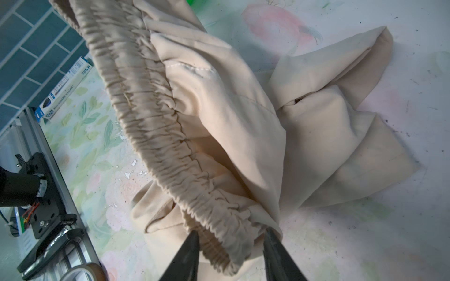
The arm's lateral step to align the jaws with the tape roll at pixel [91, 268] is 220 millimetres left.
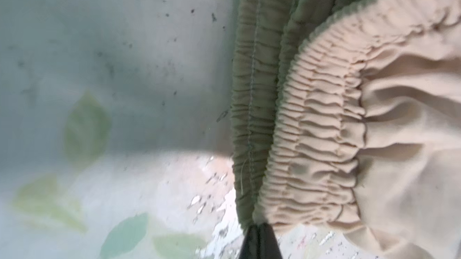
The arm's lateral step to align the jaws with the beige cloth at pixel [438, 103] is 83 millimetres right.
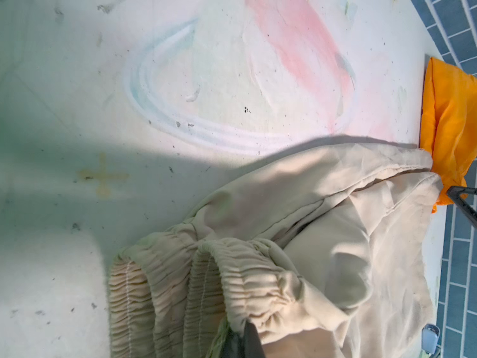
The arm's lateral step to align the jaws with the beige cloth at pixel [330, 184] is 94 millimetres right.
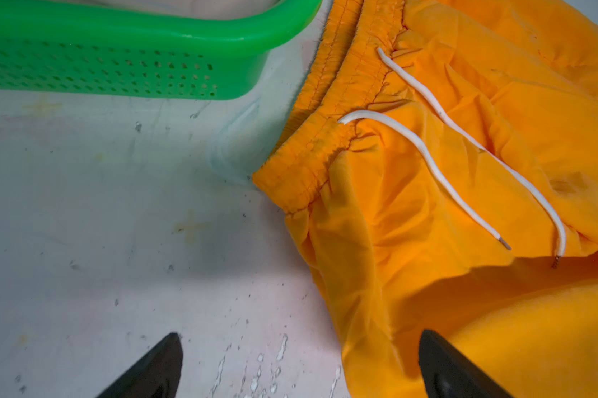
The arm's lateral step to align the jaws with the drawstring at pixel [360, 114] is 52 millimetres right.
